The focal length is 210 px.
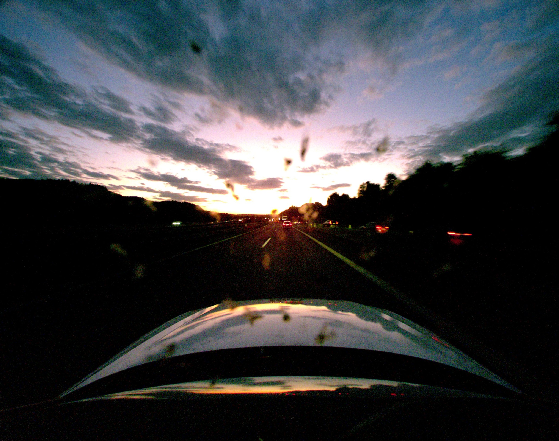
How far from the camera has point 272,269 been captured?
256 inches

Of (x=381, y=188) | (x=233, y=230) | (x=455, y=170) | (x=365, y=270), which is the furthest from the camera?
(x=381, y=188)

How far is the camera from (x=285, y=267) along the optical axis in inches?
263

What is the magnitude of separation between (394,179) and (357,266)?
42.0m

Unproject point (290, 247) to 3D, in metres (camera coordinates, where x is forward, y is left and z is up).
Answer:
(11.74, -0.39, -1.59)

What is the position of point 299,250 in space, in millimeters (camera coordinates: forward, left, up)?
(10476, -806, -1554)

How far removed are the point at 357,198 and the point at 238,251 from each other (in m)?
47.0

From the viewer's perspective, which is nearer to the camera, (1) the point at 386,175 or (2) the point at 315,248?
(2) the point at 315,248

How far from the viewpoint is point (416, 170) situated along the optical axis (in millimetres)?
36211

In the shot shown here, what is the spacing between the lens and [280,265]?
23.6 ft

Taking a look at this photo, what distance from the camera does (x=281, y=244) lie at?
1377cm

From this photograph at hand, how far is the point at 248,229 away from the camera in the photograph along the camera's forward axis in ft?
110

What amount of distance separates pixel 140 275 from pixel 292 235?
1642 centimetres

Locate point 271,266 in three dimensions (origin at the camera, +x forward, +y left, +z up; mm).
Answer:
(6919, 390, -1542)

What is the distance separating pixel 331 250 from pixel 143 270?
7.61m

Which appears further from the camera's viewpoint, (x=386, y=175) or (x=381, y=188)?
(x=381, y=188)

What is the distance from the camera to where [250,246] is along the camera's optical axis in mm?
12611

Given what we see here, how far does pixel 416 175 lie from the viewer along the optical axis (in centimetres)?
3715

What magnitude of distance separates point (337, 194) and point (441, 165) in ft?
112

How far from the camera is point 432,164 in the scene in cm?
3443

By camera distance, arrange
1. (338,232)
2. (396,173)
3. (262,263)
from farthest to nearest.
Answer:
(396,173)
(338,232)
(262,263)

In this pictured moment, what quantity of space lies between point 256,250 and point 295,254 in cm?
243
